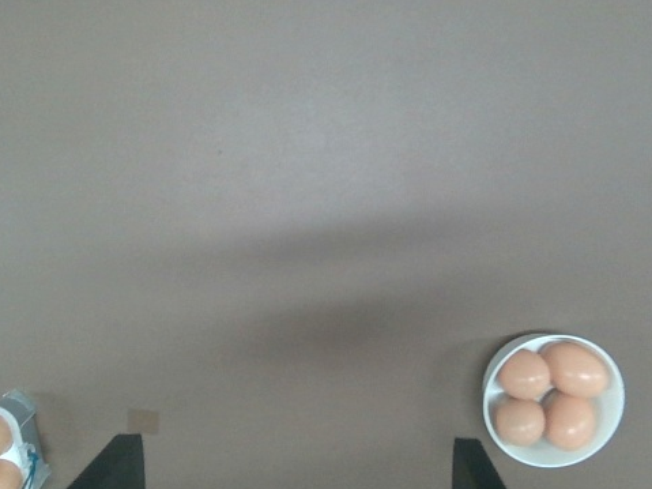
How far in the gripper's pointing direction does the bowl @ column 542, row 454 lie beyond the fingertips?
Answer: 11 in along the approach axis.
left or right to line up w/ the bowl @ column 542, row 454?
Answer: right
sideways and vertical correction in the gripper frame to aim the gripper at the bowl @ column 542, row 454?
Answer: You'd move 8 in right and 6 in down.
